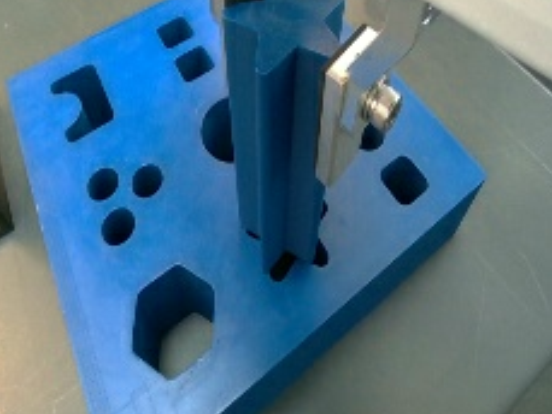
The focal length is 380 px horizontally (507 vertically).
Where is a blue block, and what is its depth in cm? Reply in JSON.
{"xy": [116, 128], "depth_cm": 23.7}
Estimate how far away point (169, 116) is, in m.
0.241
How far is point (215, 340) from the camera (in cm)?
17.8
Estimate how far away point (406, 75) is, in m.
0.326
